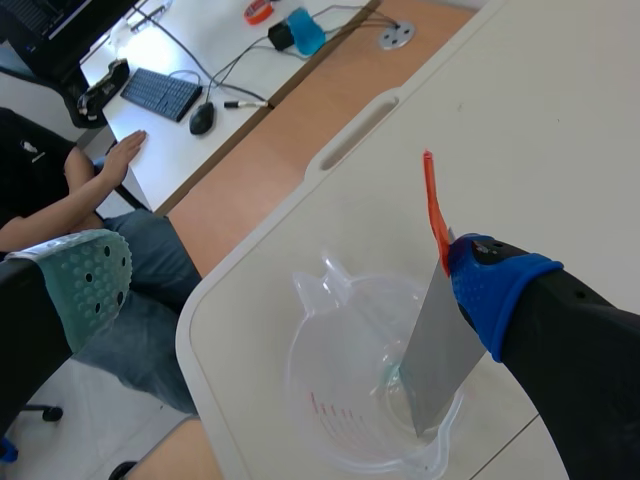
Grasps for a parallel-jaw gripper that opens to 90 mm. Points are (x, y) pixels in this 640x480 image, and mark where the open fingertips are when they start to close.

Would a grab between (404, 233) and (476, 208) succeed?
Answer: Yes

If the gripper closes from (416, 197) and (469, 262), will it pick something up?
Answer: No

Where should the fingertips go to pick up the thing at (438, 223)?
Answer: [[409, 231], [469, 210]]

